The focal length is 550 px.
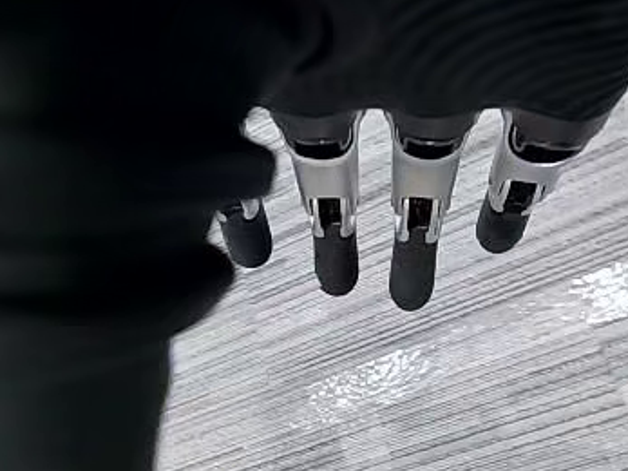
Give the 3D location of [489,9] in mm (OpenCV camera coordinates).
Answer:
(20, -25, 64)

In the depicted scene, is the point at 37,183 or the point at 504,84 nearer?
the point at 37,183

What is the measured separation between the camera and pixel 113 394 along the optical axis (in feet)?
0.175

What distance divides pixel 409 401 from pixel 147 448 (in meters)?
0.546

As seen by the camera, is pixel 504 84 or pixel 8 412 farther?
pixel 504 84

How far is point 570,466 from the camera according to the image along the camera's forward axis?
1.588 ft

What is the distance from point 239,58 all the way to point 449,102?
3.8cm

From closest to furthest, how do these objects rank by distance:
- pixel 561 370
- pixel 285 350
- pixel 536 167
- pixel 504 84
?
pixel 504 84
pixel 536 167
pixel 561 370
pixel 285 350

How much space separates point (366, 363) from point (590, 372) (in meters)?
0.236

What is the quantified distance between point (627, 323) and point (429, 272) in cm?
43.0

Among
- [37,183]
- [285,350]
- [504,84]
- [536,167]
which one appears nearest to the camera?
[37,183]

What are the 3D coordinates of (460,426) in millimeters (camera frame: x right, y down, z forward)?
(153, 199, 537)

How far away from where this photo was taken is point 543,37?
6.9 cm

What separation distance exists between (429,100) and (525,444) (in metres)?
0.522

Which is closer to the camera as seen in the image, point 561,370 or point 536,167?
point 536,167

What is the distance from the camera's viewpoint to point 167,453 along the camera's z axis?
68.4 cm

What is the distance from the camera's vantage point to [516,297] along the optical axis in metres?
0.544

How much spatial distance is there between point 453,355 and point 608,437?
0.171 meters

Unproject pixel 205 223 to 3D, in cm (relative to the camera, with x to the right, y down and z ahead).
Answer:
(-1.1, -0.1, 5.8)

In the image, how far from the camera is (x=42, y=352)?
4.8cm

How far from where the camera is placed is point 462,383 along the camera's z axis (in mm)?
547

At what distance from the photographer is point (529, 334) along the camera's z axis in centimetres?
53.1

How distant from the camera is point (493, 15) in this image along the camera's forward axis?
6.5 centimetres
